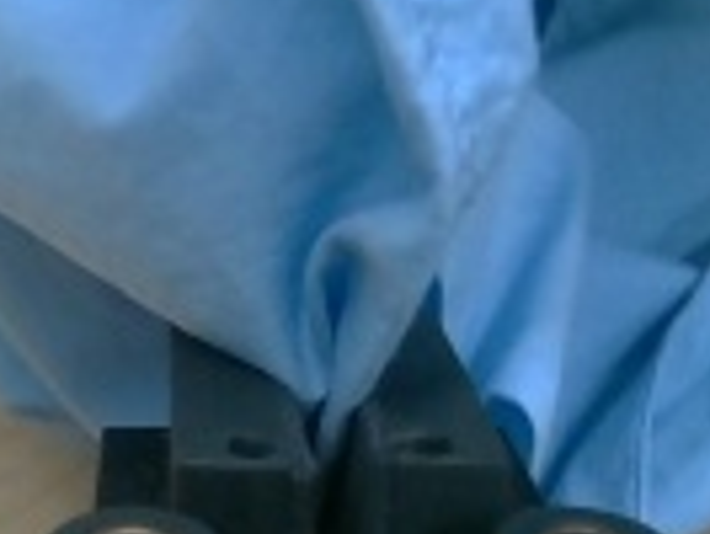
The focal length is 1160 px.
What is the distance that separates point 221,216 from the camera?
0.09 m

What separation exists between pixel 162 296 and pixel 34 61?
0.071ft

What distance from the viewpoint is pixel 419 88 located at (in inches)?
3.43

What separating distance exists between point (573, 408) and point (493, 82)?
0.12 metres

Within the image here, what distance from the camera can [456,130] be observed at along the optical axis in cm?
8.9

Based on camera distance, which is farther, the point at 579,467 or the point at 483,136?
the point at 579,467

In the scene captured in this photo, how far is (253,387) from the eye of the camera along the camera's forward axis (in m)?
0.09

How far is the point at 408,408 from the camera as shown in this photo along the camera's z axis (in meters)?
0.09

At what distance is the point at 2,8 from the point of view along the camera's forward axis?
0.297 feet

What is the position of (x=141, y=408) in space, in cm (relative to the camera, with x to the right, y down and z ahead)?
(-2.6, 1.7, 13.6)

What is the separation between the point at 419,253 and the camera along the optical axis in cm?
9.1

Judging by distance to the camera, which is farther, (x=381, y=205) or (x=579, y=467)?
(x=579, y=467)

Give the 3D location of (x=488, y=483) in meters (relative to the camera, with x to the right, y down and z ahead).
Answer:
(0.009, 0.015, 0.083)

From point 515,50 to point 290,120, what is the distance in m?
0.02

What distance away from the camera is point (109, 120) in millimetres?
88
